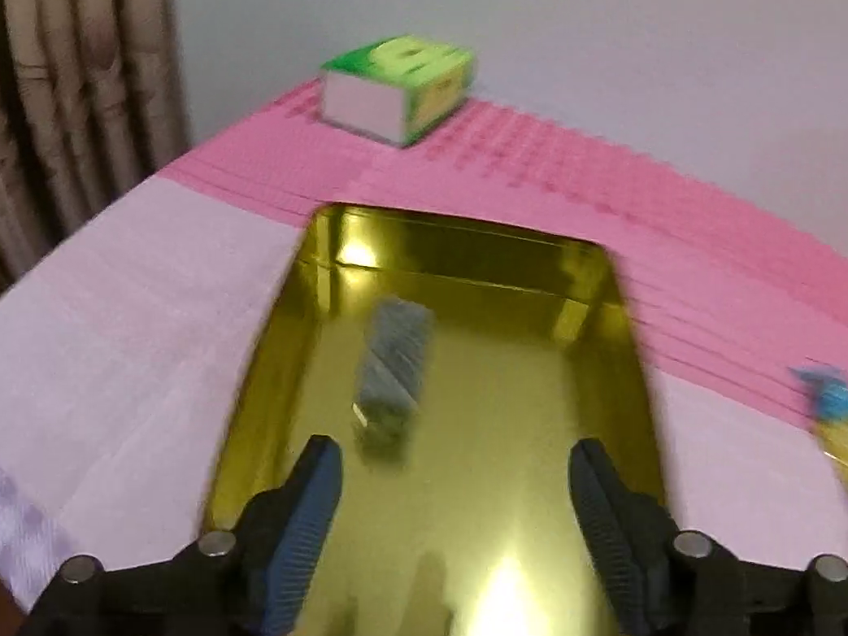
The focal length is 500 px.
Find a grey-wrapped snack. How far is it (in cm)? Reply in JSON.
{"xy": [394, 372], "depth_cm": 21.9}
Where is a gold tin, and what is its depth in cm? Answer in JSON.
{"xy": [634, 368], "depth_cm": 23.2}
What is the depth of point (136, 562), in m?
0.167
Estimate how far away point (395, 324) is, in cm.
23.7
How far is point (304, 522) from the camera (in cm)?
8.6
